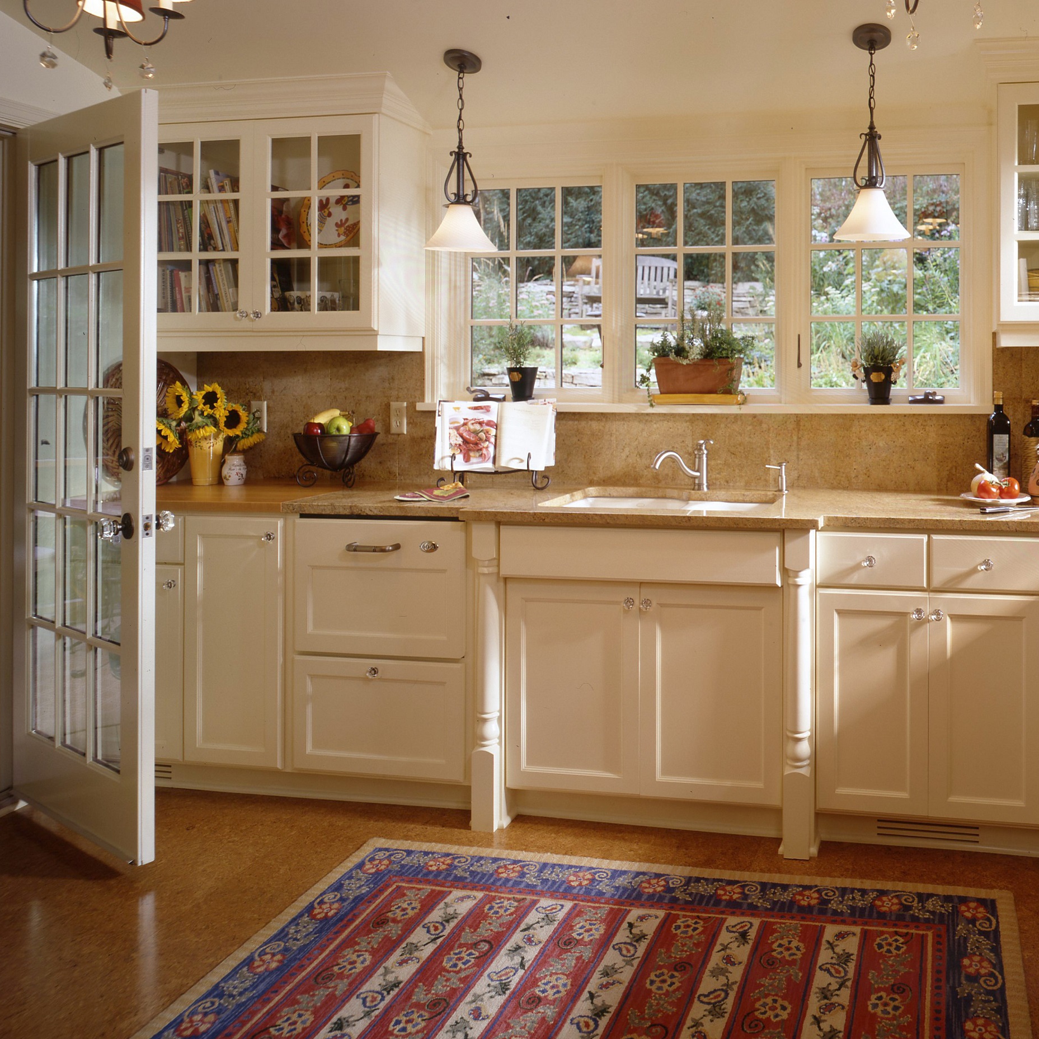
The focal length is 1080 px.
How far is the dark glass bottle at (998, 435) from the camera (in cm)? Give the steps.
Endpoints: (998, 390), (998, 478)
Actual span ≈ 27.1 cm
Span in pixels = 478 − 390 = 88 px
Depth = focal length × actual span / span in pixels = 1080 × 27.1 / 88 = 332.6 cm
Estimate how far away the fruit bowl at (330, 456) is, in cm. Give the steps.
Endpoints: (292, 436), (378, 435)
Actual span ≈ 29.0 cm
Span in pixels = √((378 − 292)² + (436 − 435)²) = 86 px
Depth = focal length × actual span / span in pixels = 1080 × 29.0 / 86 = 364.2 cm
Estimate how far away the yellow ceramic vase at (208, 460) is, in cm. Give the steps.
Endpoints: (209, 435), (209, 485)
Actual span ≈ 17.6 cm
Span in pixels = 485 − 435 = 50 px
Depth = focal length × actual span / span in pixels = 1080 × 17.6 / 50 = 380.2 cm
